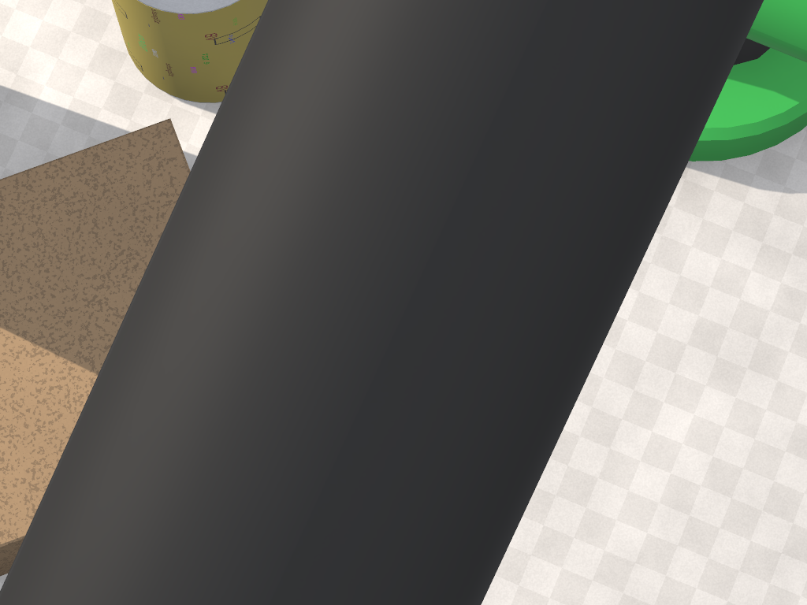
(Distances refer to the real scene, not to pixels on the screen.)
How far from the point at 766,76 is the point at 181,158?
0.24 metres

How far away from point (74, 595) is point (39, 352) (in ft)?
1.71

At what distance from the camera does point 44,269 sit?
0.94 meters

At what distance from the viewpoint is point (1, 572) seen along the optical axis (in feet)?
3.14

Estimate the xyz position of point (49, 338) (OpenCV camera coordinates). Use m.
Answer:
(-0.136, 0.014, 0.931)

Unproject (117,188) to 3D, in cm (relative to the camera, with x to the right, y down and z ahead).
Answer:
(-11.2, -4.4, 94.7)

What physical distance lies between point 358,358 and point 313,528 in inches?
1.17

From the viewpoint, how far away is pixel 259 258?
40.9 centimetres

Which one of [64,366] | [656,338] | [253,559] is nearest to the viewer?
[253,559]

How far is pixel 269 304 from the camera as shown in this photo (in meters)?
0.41

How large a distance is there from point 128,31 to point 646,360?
24.7 cm

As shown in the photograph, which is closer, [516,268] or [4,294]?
[516,268]

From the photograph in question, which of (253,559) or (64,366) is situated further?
(64,366)

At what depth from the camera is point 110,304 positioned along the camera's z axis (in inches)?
36.81

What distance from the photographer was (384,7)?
1.328ft

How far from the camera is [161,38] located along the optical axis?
94.4 centimetres

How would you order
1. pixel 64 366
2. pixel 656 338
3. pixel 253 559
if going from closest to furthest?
pixel 253 559 → pixel 64 366 → pixel 656 338

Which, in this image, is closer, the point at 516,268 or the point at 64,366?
the point at 516,268

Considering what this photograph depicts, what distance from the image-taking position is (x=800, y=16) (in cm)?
86.8

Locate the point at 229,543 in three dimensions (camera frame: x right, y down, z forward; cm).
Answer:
(-2.9, 4.0, 40.6)

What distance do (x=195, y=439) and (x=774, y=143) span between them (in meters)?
0.63

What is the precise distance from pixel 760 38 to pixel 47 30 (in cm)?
30.9

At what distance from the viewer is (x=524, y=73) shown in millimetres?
400
